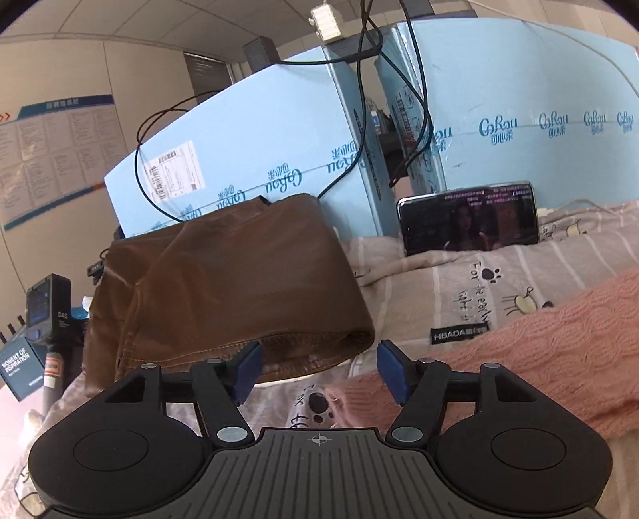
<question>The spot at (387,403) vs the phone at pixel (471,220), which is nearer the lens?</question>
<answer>The spot at (387,403).</answer>
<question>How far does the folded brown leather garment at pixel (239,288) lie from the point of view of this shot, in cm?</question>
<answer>22.4 centimeters.</answer>
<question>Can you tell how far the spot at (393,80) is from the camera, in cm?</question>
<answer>30.6 centimeters.</answer>
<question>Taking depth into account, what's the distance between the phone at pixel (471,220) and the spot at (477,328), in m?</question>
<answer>0.140 meters.</answer>
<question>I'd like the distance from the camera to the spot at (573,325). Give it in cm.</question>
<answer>13.9 centimeters.</answer>
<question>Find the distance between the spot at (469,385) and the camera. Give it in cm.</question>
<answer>8.0 centimeters.</answer>
